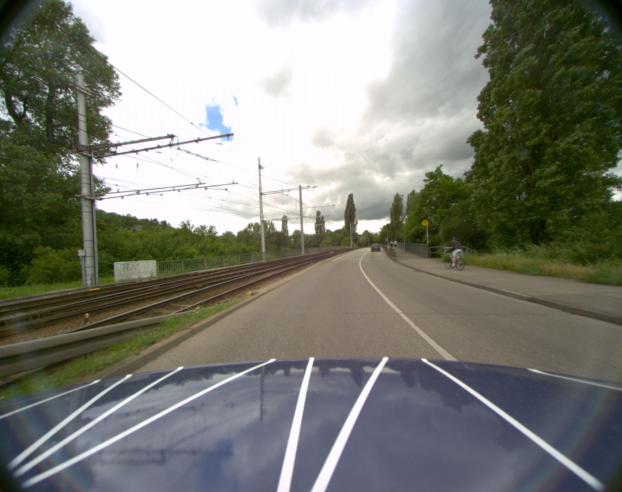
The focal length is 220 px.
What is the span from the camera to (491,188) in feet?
48.9

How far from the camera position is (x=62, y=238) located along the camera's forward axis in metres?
17.8

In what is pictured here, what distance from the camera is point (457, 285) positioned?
8876 millimetres

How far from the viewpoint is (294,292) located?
834 centimetres

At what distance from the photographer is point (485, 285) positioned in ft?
26.4

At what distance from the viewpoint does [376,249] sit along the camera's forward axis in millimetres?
39082

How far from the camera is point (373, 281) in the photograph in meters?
9.94

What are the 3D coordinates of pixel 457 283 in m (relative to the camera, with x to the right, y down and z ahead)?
(6.07, 1.45, 9.15)

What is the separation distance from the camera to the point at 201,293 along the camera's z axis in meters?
9.24

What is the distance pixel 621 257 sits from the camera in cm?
780

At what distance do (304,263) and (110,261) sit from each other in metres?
15.2

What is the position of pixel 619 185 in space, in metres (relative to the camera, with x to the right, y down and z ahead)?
(14.99, -3.08, 10.66)

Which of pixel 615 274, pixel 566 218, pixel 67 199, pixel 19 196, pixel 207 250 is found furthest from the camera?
pixel 207 250

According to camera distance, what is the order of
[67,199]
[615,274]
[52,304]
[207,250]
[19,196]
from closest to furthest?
[615,274], [52,304], [19,196], [67,199], [207,250]

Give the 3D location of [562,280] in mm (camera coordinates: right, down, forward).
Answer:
(9100, 1169, 7934)

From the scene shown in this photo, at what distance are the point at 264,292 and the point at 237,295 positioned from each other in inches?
59.5

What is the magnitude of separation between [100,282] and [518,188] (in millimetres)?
25561

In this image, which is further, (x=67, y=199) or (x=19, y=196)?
(x=67, y=199)

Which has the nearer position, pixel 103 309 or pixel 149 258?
pixel 103 309

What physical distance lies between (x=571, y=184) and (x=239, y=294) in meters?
18.7

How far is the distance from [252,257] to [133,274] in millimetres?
12507

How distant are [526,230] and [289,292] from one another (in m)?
14.0

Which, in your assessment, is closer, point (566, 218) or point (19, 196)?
point (566, 218)
